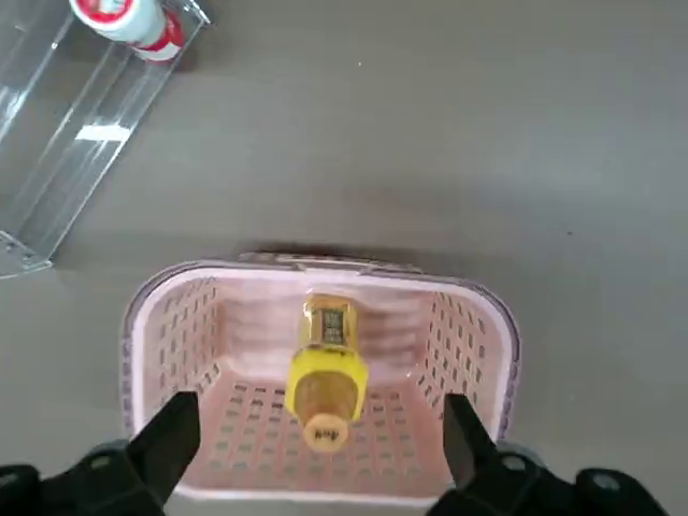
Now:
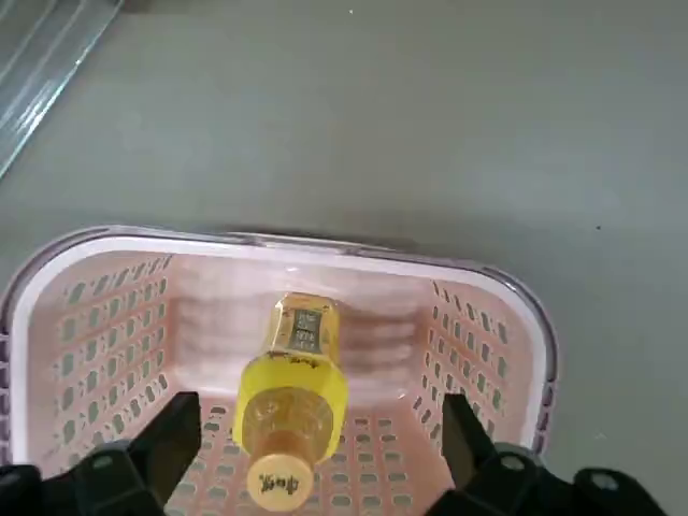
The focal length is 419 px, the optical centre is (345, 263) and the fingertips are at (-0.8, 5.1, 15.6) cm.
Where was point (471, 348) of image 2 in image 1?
[461, 337]
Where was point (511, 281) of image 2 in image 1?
[486, 293]
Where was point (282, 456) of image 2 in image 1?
[326, 416]
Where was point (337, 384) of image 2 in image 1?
[360, 367]
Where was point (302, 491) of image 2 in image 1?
[341, 439]
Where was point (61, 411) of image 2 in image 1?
[159, 389]
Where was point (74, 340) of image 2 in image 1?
[165, 339]
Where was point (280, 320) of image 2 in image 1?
[311, 319]
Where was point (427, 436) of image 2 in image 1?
[428, 406]
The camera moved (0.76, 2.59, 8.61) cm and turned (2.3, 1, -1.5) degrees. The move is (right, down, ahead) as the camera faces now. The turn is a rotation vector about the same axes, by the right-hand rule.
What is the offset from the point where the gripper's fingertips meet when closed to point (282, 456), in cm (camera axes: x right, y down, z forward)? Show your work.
Match in image 1: (326, 416)
Lens distortion: small
Corrected for the turn = (326, 416) rotated by (-2.3, -1, 1.5) degrees = (314, 435)
Disparity in x = 314 - 282 = 32 px
Pixels from centre = 314 - 345 = -31 px
Depth = (focal length · move right - pixels from centre · move ahead) / disparity = (419 · 0.76 - (-31) · 8.61) / 32 = (318.44 - (-266.91)) / 32 = 585.35 / 32 = 18.3 cm
Right of the camera = (x - centre x) · depth / focal length = (282 - 345) · 18.3 / 419 = -2.8 cm
Down from the camera = (y - centre y) · depth / focal length = (456 - 263) · 18.3 / 419 = 8.4 cm
Offset = (right, down, depth) - fingertips = (-2.8, 8.4, 18.3) - (-0.8, 5.1, 15.6) = (-2.0, 3.3, 2.7) cm
Between the fingers? no
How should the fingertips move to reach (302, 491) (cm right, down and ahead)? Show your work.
Match in image 1: (341, 439)
Lens distortion: small
Corrected for the turn = (341, 439) rotated by (-2.3, -1, 1.5) degrees = (329, 459)
Disparity in y = 459 - 491 = -32 px
Pixels from centre = 459 - 263 = 196 px
Depth = (focal length · move down - pixels from centre · move ahead) / disparity = (419 · 2.59 - 196 · 8.61) / (-32) = (1085.21 - 1687.56) / (-32) = -602.35 / (-32) = 18.8 cm
Right of the camera = (x - centre x) · depth / focal length = (302 - 345) · 18.8 / 419 = -1.9 cm
Down from the camera = (y - centre y) · depth / focal length = (491 - 263) · 18.8 / 419 = 10.2 cm
Offset = (right, down, depth) - fingertips = (-1.9, 10.2, 18.8) - (-0.8, 5.1, 15.6) = (-1.1, 5.1, 3.2) cm
Between the fingers? no
